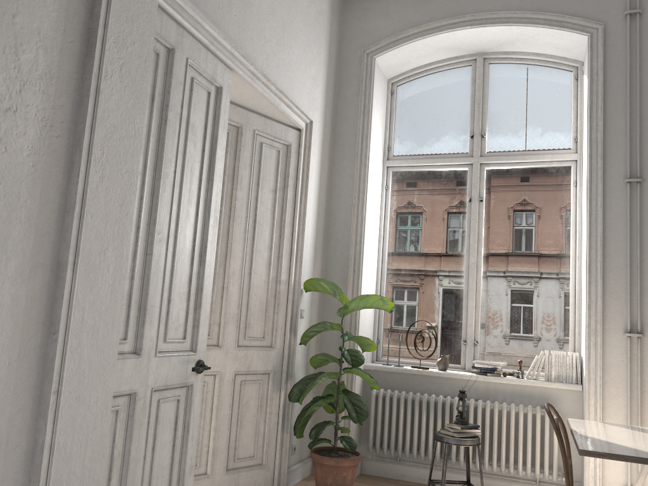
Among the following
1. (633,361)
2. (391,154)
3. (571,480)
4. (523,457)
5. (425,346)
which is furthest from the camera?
(391,154)

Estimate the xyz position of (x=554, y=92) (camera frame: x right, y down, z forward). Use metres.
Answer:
(2.08, -1.40, 5.08)

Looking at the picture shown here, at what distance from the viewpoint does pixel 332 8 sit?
5.15 m

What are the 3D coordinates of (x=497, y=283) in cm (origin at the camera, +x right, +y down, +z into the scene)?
(154, 32, 501)

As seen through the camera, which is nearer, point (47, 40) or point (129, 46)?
point (47, 40)

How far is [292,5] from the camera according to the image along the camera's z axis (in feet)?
14.1

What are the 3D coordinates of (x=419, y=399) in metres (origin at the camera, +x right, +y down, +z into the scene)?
(0.80, 1.27, 4.70)

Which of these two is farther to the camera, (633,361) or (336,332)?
(336,332)

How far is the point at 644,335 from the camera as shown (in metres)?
4.10

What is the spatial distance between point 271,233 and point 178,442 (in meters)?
1.73

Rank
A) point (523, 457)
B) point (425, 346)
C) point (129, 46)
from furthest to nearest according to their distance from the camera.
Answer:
point (425, 346) > point (523, 457) > point (129, 46)

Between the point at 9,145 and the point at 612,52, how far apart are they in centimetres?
438

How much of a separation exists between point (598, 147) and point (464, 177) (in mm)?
1203

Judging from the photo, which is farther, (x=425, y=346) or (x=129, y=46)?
(x=425, y=346)

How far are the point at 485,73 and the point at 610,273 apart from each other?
2.23 metres

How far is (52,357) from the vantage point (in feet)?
7.19

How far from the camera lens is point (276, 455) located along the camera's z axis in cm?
420

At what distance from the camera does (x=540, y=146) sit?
5.05 meters

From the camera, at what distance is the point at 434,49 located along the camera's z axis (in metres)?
5.25

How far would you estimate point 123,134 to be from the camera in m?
2.59

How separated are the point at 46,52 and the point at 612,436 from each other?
3.33 m

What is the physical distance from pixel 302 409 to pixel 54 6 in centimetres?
324

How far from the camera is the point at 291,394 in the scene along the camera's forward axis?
13.8ft
